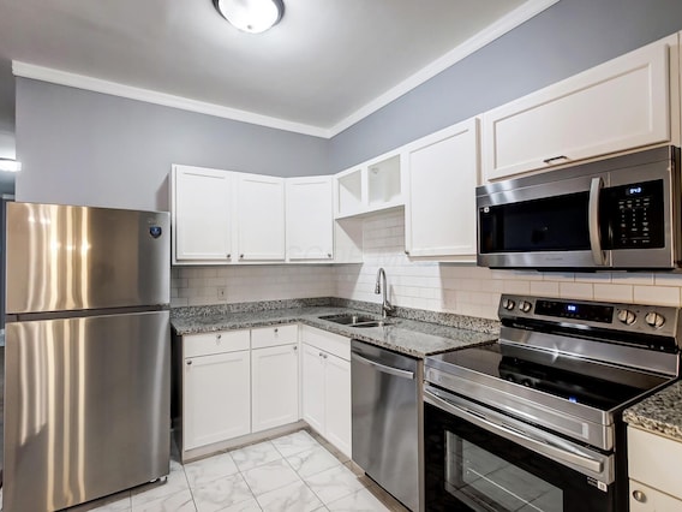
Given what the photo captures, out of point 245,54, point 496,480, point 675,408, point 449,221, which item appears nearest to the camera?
point 675,408

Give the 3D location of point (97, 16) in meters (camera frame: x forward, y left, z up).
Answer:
(2.15, 1.34, 1.33)

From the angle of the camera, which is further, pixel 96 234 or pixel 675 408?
pixel 96 234

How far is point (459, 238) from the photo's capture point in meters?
2.07

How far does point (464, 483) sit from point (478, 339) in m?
0.75

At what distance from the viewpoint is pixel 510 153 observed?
178 centimetres

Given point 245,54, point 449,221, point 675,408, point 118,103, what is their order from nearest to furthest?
point 675,408 → point 449,221 → point 245,54 → point 118,103

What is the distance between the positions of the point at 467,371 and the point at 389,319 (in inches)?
53.8

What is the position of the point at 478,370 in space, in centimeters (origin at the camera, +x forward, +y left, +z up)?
(156, -58, -48)

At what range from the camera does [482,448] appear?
4.96ft

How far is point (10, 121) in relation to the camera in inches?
148

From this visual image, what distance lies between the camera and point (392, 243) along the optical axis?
3.09m

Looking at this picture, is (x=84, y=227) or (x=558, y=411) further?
(x=84, y=227)

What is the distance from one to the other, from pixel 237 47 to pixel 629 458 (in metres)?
2.79

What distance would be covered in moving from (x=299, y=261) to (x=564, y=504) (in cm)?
249

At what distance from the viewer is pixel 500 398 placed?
1428 millimetres

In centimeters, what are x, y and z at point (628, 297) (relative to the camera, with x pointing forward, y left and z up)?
(160, -126, -18)

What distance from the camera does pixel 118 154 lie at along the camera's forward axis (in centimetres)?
298

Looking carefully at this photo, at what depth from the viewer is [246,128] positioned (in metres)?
3.51

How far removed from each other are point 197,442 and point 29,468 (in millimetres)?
883

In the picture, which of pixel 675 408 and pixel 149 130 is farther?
pixel 149 130

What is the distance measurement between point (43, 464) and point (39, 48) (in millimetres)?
2493

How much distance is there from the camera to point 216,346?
8.82 feet
